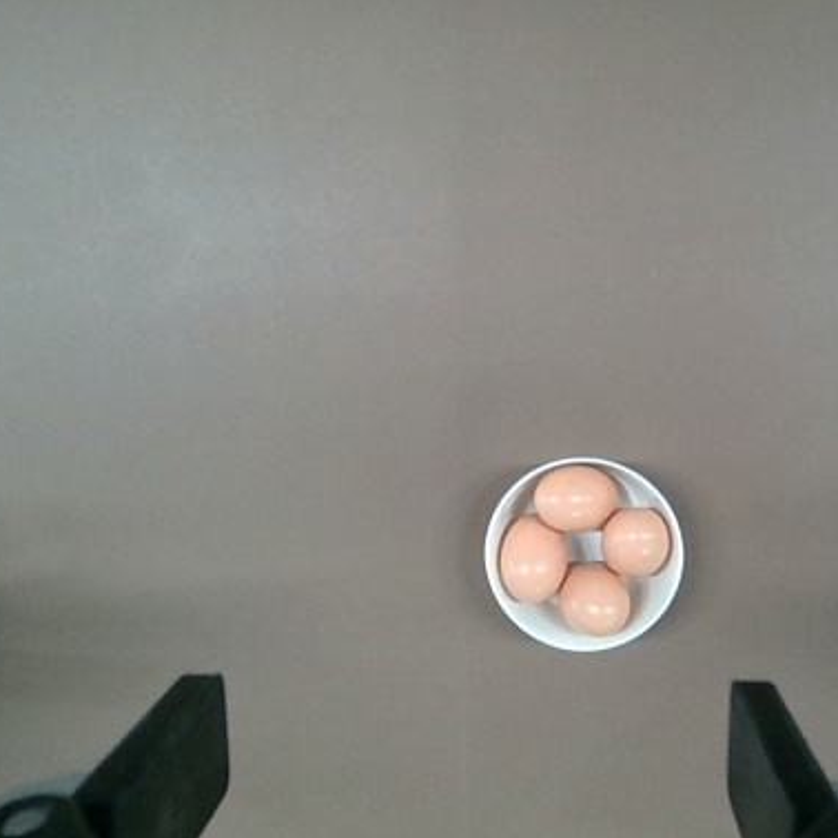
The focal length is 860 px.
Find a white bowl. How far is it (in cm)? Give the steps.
Pixel: (539, 617)
Opposite edges: (486, 554), (683, 554)
Span in pixels = 683 - 486 = 197 px
Actual span: about 12.0 cm
Distance from the camera = focal length * actual span / span in pixels = 860 * 12.0 / 197 = 52.4 cm
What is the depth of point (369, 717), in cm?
58.3
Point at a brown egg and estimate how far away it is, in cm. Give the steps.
Pixel: (577, 495)
Opposite edges: (535, 498), (617, 498)
Span in pixels = 617 - 535 = 82 px
Actual span: about 5.0 cm
Distance from the camera = focal length * actual span / span in pixels = 860 * 5.0 / 82 = 52.4 cm
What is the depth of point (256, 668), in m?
0.585
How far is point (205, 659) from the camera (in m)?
0.587
